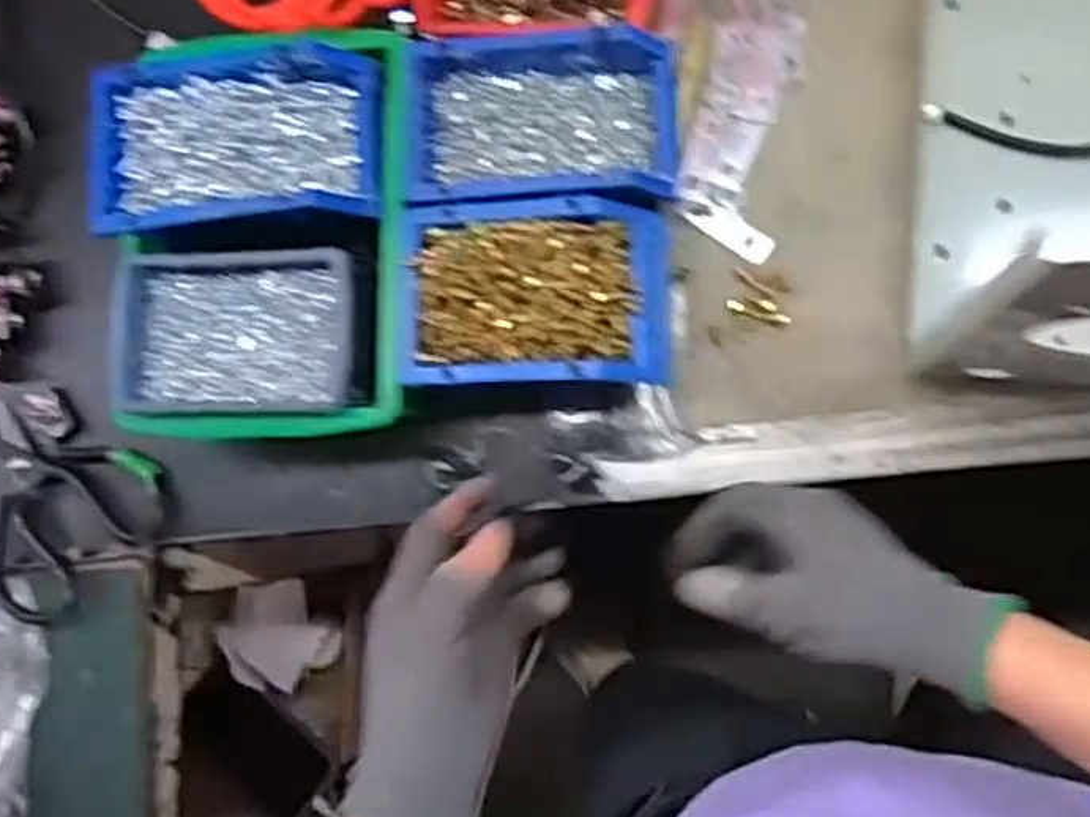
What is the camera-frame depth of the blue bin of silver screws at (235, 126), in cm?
56.7
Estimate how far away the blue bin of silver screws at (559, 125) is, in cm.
60.3
